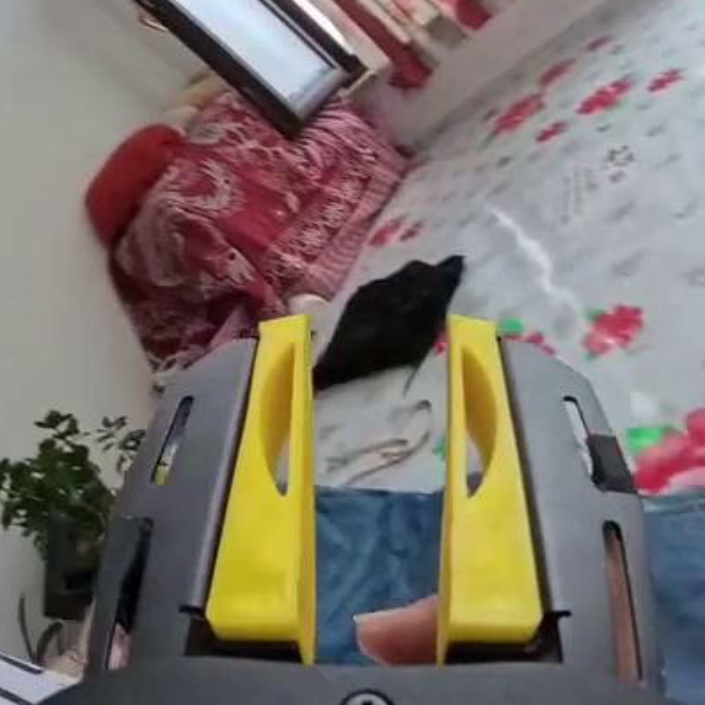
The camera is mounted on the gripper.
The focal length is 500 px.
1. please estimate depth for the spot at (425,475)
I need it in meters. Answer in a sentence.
Relative to the camera, the spot at (425,475) sits at a depth of 0.66 metres.
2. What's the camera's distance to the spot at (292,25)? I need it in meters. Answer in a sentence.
The camera is separated from the spot at (292,25) by 1.95 metres.
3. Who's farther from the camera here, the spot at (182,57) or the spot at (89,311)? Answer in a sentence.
Between the spot at (182,57) and the spot at (89,311), the one lying at greater depth is the spot at (182,57).
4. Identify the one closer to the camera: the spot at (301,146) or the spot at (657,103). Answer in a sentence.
Of the spot at (301,146) and the spot at (657,103), the one in front from the camera's view is the spot at (657,103).
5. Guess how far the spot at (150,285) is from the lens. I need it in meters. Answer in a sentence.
In this image, the depth of the spot at (150,285) is roughly 1.60 metres.
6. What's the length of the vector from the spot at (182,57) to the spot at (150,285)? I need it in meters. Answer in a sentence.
The real-world distance between the spot at (182,57) and the spot at (150,285) is approximately 1.25 metres.
